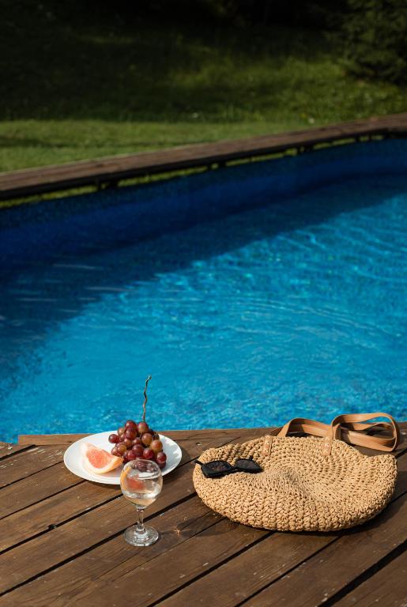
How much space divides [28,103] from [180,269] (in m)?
7.21

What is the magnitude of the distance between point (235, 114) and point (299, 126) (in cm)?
127

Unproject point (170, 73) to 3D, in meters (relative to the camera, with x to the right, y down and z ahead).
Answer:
(-0.66, -4.58, 15.58)

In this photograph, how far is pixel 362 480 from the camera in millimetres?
2725

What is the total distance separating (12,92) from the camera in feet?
45.0

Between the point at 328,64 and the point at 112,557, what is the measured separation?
656 inches

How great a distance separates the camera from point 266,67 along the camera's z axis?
16.8 metres

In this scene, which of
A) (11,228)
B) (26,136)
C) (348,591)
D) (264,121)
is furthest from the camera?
(264,121)

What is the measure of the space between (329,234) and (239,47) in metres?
10.3

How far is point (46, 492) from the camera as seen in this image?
2709mm

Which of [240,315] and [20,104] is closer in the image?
[240,315]

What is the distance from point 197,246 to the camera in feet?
27.1

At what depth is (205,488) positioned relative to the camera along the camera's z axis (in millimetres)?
2623

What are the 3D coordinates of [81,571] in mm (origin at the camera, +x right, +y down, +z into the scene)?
(-356, 786, 2293)

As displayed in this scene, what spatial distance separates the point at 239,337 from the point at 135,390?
1.10m

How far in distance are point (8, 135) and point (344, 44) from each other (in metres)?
8.71

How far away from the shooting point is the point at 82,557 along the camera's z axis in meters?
2.36

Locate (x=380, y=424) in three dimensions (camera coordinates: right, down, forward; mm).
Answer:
(720, 490, 3186)

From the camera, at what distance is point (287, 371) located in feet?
18.5

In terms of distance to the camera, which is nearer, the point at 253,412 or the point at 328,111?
the point at 253,412

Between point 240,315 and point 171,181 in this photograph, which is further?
point 171,181

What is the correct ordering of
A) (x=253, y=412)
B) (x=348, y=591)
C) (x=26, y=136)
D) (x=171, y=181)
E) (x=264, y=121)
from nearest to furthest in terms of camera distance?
(x=348, y=591)
(x=253, y=412)
(x=171, y=181)
(x=26, y=136)
(x=264, y=121)

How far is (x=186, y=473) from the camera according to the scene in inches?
112
